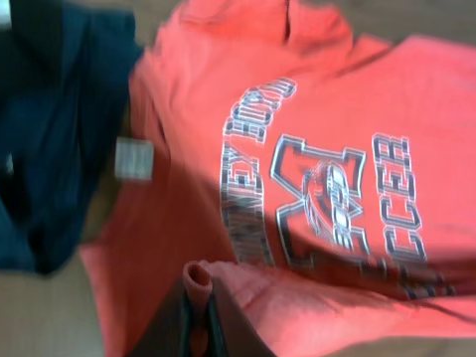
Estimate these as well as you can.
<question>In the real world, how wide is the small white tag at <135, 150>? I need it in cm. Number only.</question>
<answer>3.5</answer>
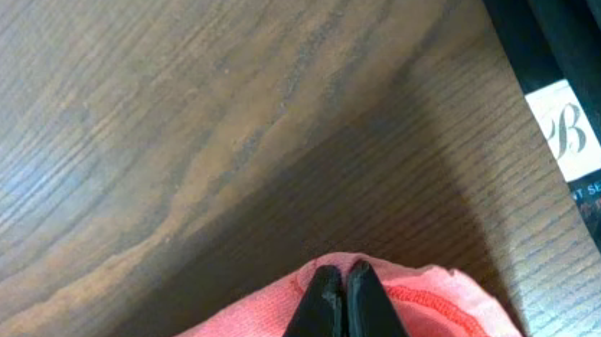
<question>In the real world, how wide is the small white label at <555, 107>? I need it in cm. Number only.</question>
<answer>1.6</answer>
